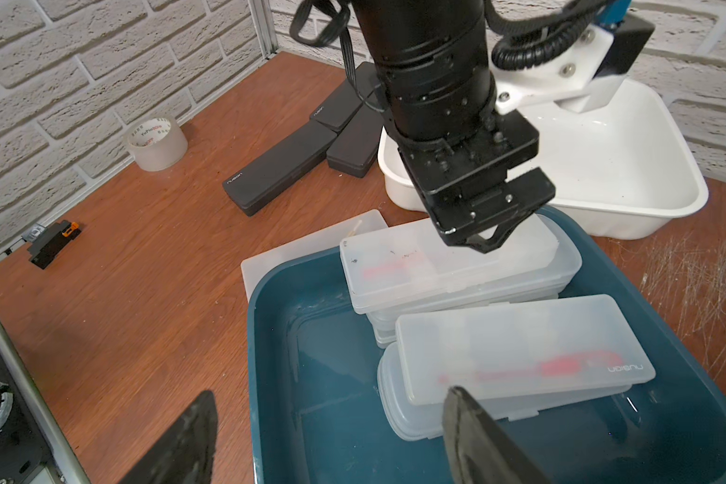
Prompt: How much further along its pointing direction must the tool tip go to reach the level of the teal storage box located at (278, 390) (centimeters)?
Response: 15.0 centimeters

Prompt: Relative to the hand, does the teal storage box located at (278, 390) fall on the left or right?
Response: Left

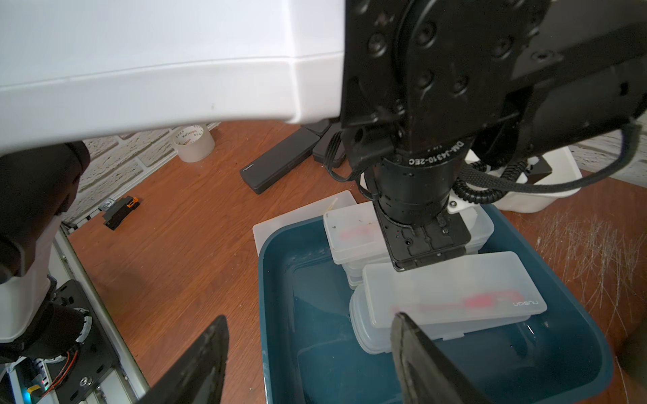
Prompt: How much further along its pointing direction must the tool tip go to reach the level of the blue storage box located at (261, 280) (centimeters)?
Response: 16.4 centimeters

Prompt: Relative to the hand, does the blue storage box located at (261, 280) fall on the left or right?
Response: Left

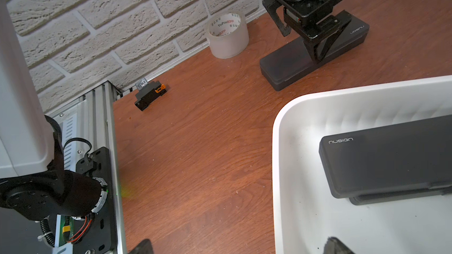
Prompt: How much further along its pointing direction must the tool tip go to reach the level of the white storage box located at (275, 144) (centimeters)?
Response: 13.2 centimeters

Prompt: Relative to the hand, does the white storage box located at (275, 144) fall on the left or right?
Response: Right

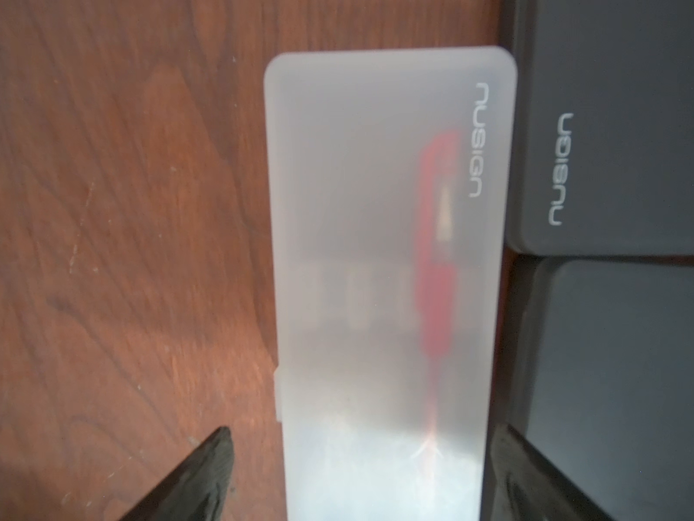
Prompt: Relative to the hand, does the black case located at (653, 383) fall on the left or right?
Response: Right

